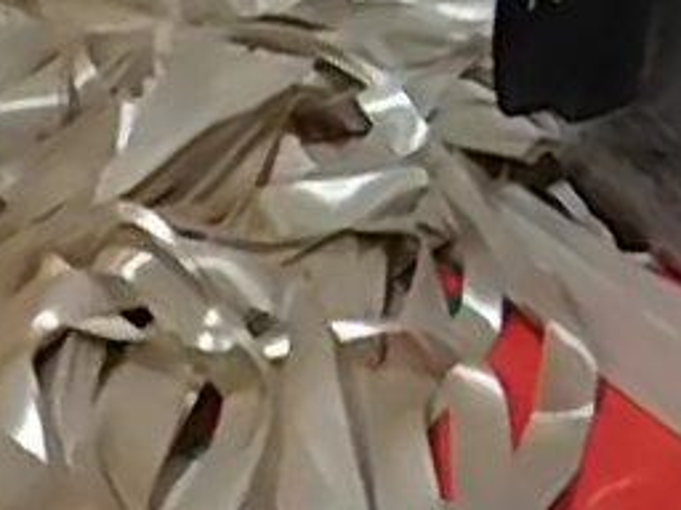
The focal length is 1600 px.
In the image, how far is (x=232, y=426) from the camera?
660mm

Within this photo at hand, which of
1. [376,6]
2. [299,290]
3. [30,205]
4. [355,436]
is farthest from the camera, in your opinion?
[376,6]

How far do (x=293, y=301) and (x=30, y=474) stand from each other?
17.1 centimetres

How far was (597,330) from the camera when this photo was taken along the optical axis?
702mm

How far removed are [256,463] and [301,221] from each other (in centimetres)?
19.3

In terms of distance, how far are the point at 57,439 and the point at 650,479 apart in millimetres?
235

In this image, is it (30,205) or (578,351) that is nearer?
(578,351)

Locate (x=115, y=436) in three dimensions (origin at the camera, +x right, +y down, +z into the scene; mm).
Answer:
(-91, 74, 656)

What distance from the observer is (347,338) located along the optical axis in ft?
2.361

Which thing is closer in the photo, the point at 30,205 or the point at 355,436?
the point at 355,436

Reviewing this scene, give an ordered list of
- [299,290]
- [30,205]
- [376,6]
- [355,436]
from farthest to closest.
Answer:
[376,6] → [30,205] → [299,290] → [355,436]

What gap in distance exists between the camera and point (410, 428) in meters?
0.656

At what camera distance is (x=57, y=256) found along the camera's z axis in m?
0.725

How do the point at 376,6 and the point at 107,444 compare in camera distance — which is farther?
the point at 376,6

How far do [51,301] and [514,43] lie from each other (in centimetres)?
26.3

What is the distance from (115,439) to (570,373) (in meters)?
0.193

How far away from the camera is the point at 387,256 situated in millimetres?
772

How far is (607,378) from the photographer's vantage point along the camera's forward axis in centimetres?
68.6

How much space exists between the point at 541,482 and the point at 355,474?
73 millimetres

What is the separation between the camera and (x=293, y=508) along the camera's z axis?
603 mm

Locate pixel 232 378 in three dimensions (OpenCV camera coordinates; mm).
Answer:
(-44, 51, 668)

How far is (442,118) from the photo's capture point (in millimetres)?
900

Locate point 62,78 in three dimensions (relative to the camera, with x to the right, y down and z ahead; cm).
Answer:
(-14.6, -9.3, 84.5)
